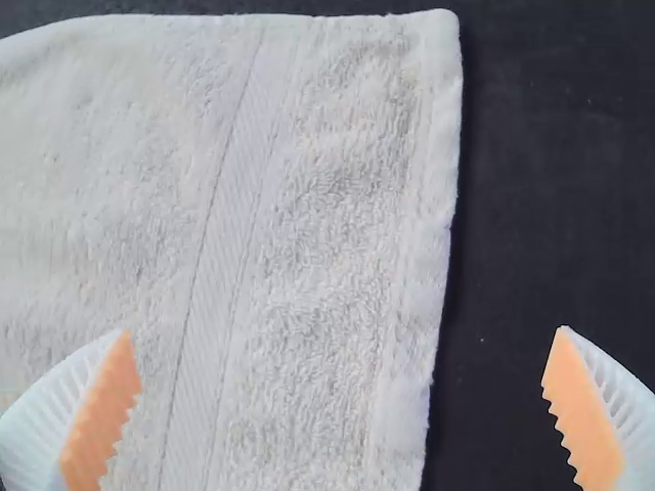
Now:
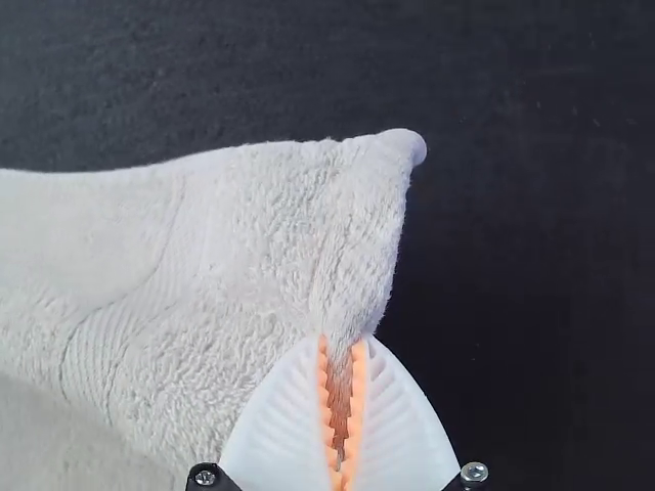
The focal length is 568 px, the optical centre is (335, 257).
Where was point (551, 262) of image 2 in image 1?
[556, 245]
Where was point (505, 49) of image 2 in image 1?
[495, 35]
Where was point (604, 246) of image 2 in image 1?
[608, 228]
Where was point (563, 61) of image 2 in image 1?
[554, 48]
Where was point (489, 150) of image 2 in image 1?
[486, 134]
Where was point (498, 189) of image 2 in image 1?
[498, 173]
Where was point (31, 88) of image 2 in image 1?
out of view
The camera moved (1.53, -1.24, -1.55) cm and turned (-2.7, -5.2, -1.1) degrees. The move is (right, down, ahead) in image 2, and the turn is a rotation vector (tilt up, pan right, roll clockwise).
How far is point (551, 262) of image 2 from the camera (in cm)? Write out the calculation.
In image 1: (556, 245)
Lens distortion: too large to triangulate
Depth by eye ≈ 18.7 cm
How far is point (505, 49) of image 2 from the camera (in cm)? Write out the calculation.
In image 1: (495, 35)
Lens distortion: too large to triangulate
Depth by eye ≈ 21.0 cm
